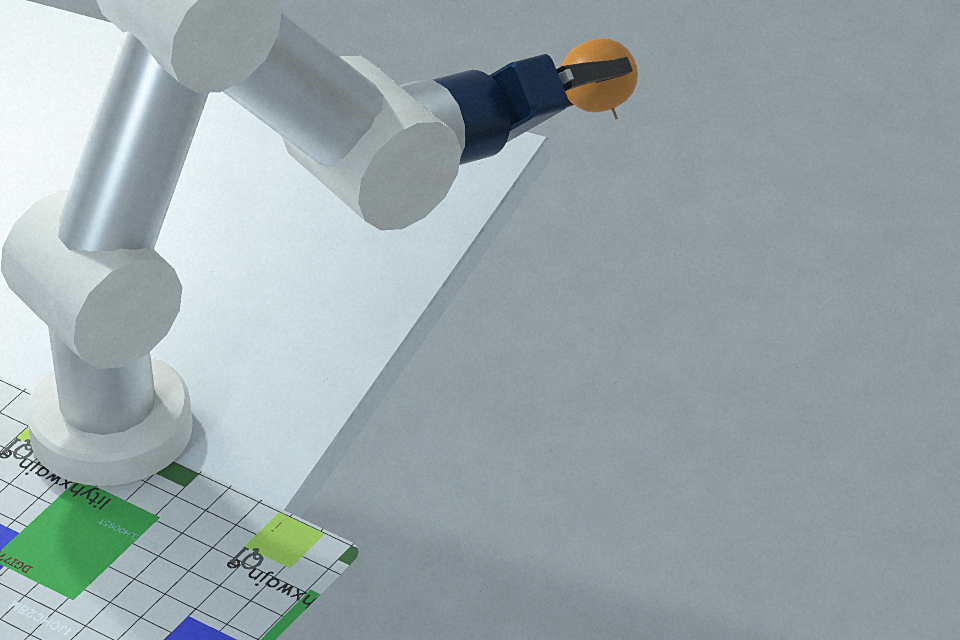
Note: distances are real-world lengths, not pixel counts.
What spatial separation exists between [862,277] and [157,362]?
149.7 centimetres

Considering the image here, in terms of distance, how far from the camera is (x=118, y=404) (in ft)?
11.962

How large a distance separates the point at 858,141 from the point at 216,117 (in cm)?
138.3

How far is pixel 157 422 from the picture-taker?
3.673m

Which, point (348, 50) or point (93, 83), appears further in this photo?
point (348, 50)

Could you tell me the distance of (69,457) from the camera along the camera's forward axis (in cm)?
365.2

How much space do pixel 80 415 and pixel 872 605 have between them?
1.265 metres

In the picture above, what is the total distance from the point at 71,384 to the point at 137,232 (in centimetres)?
16.1

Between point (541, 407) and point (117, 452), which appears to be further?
point (541, 407)

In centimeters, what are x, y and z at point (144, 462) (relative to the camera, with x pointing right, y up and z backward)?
(-27.4, -11.6, -365.9)

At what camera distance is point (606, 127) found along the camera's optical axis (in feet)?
17.281

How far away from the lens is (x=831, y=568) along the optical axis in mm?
4706

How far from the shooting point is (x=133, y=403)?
3655 mm

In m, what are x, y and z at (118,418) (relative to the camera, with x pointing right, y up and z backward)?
(-0.295, -0.080, -3.656)

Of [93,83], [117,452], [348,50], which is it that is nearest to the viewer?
[117,452]

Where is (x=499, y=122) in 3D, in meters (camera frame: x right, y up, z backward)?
(0.016, 0.164, -3.723)

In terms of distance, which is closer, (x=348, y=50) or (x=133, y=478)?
(x=133, y=478)

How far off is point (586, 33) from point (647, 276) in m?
0.452

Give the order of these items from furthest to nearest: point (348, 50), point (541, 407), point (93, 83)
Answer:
1. point (348, 50)
2. point (541, 407)
3. point (93, 83)

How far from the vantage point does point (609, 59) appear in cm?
382.6

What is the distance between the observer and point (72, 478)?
144.37 inches

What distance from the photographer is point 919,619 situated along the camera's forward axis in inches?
182.88

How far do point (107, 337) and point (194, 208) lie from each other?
1.245 feet
